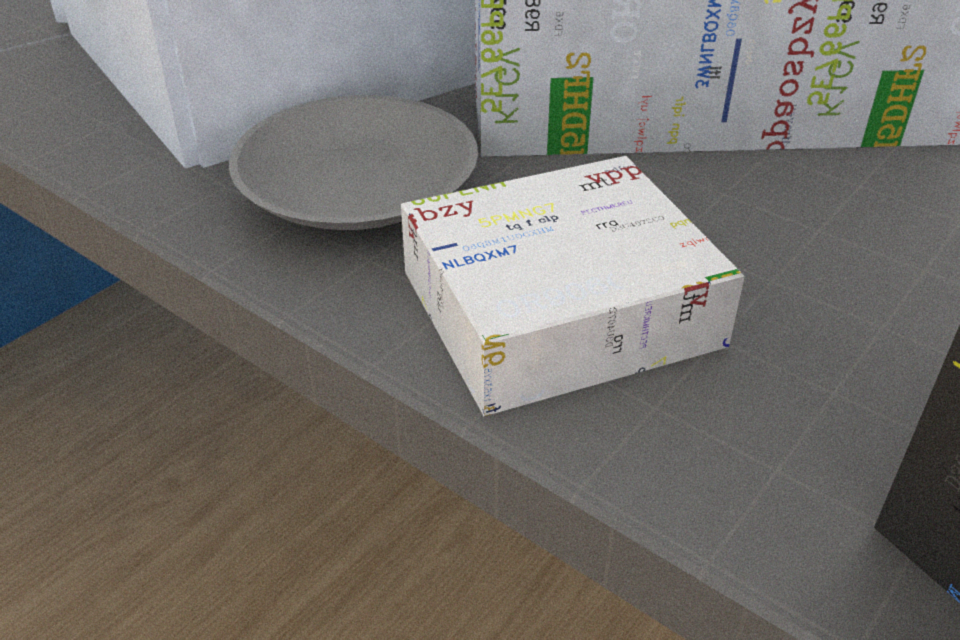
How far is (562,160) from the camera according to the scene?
0.380 m

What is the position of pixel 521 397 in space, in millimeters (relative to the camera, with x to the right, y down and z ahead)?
(12, 22, 273)

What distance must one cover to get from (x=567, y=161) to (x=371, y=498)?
711mm

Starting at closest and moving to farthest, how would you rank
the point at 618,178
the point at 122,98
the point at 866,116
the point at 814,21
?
1. the point at 618,178
2. the point at 814,21
3. the point at 866,116
4. the point at 122,98

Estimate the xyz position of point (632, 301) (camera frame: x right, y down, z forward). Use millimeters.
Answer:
(42, -5, 267)

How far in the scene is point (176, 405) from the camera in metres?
1.133

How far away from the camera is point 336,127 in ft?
1.257

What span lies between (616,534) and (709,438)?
0.042 meters

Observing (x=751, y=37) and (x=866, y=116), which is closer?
(x=751, y=37)

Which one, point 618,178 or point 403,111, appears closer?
point 618,178

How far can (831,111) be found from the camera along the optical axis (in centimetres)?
37.5

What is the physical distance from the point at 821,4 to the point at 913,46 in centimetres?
4.2

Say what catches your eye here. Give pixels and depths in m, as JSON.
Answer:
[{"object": "box", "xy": [566, 281], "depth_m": 0.274}]

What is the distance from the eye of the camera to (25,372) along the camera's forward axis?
3.861ft

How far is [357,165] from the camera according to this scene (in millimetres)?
369

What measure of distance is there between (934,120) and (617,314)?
19.7 centimetres

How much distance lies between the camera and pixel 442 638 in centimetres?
90.0

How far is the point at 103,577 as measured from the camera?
95.1cm
